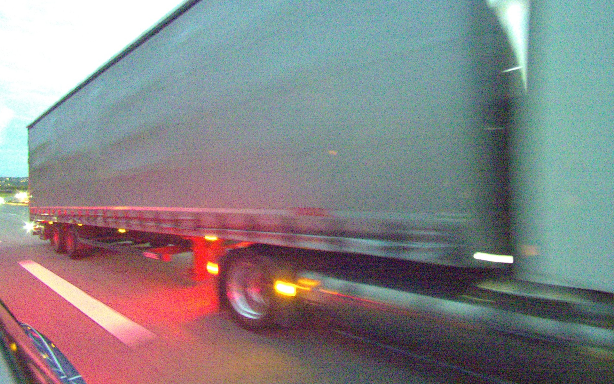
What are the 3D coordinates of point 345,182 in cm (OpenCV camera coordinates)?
(36, -7, 265)

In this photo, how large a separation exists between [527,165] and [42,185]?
11827 mm

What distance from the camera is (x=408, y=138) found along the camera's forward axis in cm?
227

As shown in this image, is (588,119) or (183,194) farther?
(183,194)

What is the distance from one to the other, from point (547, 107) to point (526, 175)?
38 cm

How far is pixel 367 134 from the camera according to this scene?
252 cm

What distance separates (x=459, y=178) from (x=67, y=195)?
347 inches

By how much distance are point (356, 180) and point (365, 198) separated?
0.16 m

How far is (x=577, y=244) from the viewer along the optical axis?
66.8 inches

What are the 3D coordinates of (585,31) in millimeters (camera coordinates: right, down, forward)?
(1498, -821, 1687)

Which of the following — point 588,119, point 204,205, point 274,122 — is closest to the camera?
point 588,119

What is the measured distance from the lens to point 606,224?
1631mm

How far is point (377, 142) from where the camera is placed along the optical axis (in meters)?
2.44

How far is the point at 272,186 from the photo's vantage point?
3150mm

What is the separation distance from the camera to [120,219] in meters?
5.61

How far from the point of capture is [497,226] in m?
1.92

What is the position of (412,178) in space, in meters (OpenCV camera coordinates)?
(0.78, -0.08, 2.28)

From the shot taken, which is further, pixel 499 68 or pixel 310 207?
pixel 310 207

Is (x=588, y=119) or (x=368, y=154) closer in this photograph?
(x=588, y=119)

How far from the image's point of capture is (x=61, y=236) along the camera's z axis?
26.9 ft

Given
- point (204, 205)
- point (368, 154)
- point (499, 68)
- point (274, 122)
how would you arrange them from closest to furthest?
point (499, 68), point (368, 154), point (274, 122), point (204, 205)

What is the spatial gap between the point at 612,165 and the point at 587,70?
0.50 m

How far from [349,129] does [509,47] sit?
117 centimetres
